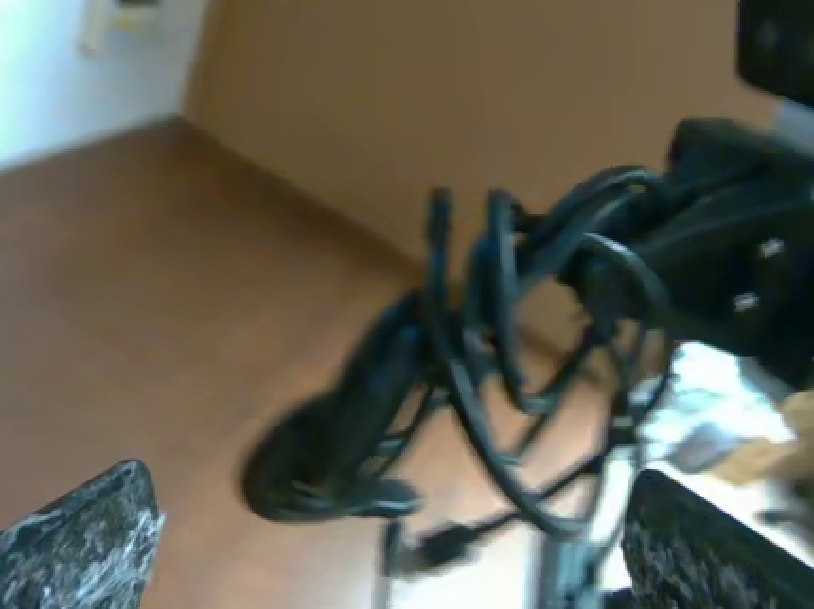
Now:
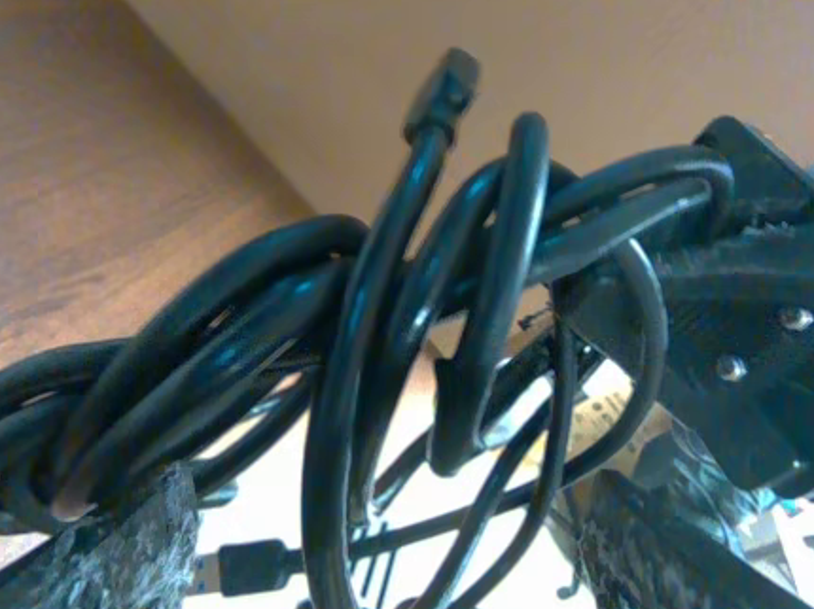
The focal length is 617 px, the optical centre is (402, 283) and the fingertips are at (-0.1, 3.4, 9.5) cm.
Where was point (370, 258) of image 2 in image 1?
[433, 310]
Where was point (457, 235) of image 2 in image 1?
[475, 280]
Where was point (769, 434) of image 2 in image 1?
[799, 341]
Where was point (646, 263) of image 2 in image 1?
[614, 246]
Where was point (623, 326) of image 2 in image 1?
[630, 294]
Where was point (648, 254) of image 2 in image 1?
[619, 241]
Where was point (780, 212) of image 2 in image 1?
[732, 177]
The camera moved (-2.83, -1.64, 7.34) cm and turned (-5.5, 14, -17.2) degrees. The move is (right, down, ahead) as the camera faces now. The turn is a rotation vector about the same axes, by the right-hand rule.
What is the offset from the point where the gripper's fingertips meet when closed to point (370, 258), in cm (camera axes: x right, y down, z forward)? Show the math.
In image 1: (433, 310)
Lens distortion: small
With the camera's turn undone = (433, 310) rotated by (5.5, -14, 17.2) degrees = (282, 237)
Disparity in x = 282 - 370 = -88 px
Pixels from centre = 282 - 402 = -120 px
Depth = (focal length · move right - pixels from centre · move ahead) / disparity = (617 · (-2.83) - (-120) · 7.34) / (-88) = (-1746.11 - (-880.8)) / (-88) = -865.31 / (-88) = 9.8 cm
Right of the camera = (x - centre x) · depth / focal length = (370 - 402) · 9.8 / 617 = -0.5 cm
Down from the camera = (y - centre y) · depth / focal length = (258 - 283) · 9.8 / 617 = -0.4 cm
Offset = (right, down, depth) - fingertips = (-0.5, -0.4, 9.8) - (-0.1, 3.4, 9.5) = (-0.4, -3.8, 0.3) cm
Between the fingers? no
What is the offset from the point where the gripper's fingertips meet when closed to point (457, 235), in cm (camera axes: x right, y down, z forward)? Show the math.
In image 1: (475, 280)
Lens distortion: small
With the camera's turn undone = (475, 280) rotated by (5.5, -14, 17.2) degrees = (332, 220)
Disparity in x = 332 - 457 = -125 px
Pixels from centre = 332 - 402 = -70 px
Depth = (focal length · move right - pixels from centre · move ahead) / disparity = (617 · (-2.83) - (-70) · 7.34) / (-125) = (-1746.11 - (-513.8)) / (-125) = -1232.31 / (-125) = 9.9 cm
Right of the camera = (x - centre x) · depth / focal length = (457 - 402) · 9.9 / 617 = 0.9 cm
Down from the camera = (y - centre y) · depth / focal length = (235 - 283) · 9.9 / 617 = -0.8 cm
Offset = (right, down, depth) - fingertips = (0.9, -0.8, 9.9) - (-0.1, 3.4, 9.5) = (1.0, -4.2, 0.4) cm
Between the fingers? no
